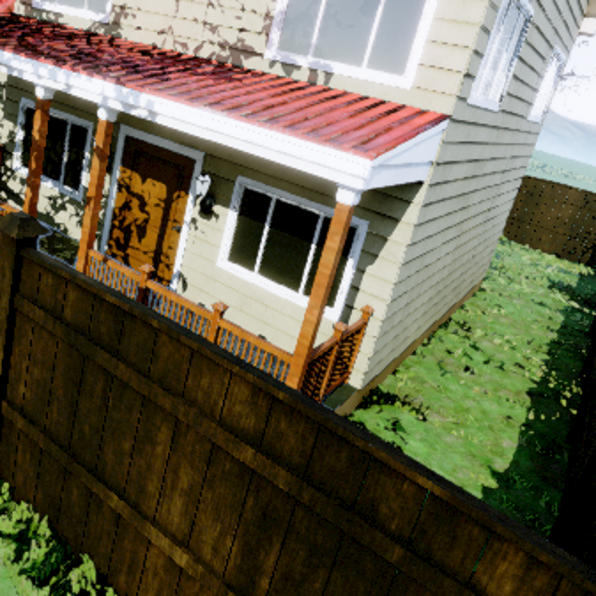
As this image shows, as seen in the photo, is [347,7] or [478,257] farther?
[478,257]

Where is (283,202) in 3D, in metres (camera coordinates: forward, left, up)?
(7.57, 0.21, 1.30)

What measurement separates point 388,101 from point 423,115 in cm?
55

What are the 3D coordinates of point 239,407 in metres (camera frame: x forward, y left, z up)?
(3.52, 0.37, -0.65)

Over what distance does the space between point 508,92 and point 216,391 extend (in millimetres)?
7150

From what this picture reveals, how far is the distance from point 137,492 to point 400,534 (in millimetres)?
1926

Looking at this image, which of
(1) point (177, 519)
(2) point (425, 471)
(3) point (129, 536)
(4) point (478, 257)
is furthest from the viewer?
(4) point (478, 257)

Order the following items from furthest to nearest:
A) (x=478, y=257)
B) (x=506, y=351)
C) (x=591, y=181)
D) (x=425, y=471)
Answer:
(x=591, y=181) > (x=478, y=257) > (x=506, y=351) > (x=425, y=471)

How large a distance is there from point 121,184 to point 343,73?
4.14 m

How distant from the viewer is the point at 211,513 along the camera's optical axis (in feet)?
12.5

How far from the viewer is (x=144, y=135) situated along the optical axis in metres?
8.34

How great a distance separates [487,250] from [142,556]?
10659 mm

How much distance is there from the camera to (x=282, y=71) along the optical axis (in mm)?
7087

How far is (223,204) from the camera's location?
26.1 ft

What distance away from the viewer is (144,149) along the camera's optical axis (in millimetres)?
8443

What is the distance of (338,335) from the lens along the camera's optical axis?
6.54 m

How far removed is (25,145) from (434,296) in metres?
7.79

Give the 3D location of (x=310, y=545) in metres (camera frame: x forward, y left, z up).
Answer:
(3.49, -0.04, -1.40)

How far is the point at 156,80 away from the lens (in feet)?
19.8

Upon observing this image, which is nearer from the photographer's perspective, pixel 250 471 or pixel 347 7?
pixel 250 471

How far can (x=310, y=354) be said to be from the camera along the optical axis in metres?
5.81

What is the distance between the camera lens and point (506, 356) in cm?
1104
